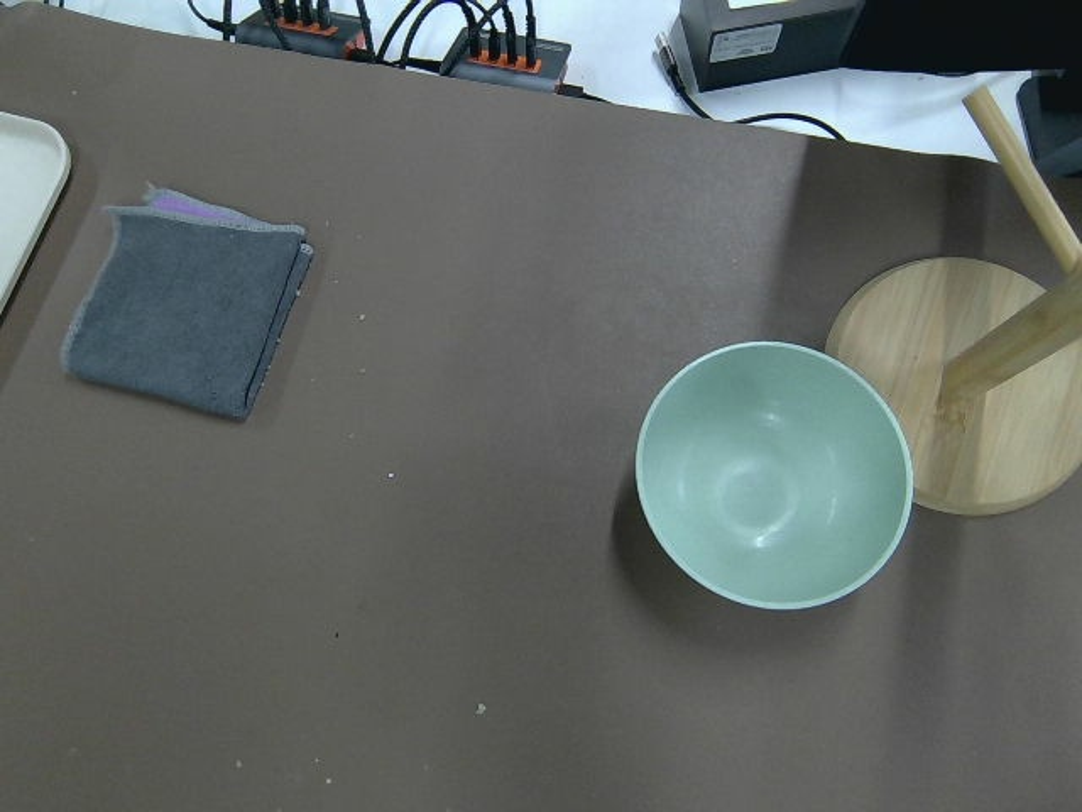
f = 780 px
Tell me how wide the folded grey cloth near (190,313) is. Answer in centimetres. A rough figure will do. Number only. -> 13
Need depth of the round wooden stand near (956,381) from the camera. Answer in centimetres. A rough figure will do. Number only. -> 43
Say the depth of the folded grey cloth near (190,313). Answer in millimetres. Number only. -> 483
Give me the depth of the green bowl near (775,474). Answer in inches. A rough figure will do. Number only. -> 17
